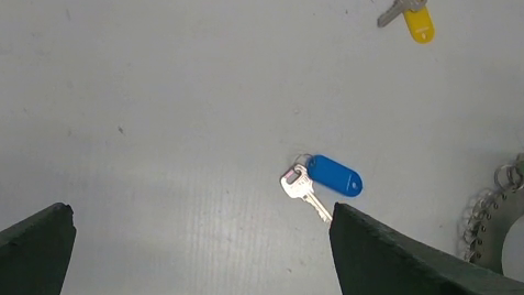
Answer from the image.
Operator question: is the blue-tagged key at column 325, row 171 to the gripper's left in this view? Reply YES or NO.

NO.

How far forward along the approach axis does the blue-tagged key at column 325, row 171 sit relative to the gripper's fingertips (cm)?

~12.3 centimetres.

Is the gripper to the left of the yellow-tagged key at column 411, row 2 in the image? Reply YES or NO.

YES.

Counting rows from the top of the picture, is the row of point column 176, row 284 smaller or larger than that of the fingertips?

Larger.

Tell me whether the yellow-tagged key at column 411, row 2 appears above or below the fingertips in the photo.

Above.

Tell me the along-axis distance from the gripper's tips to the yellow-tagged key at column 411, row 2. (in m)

~0.254 metres.

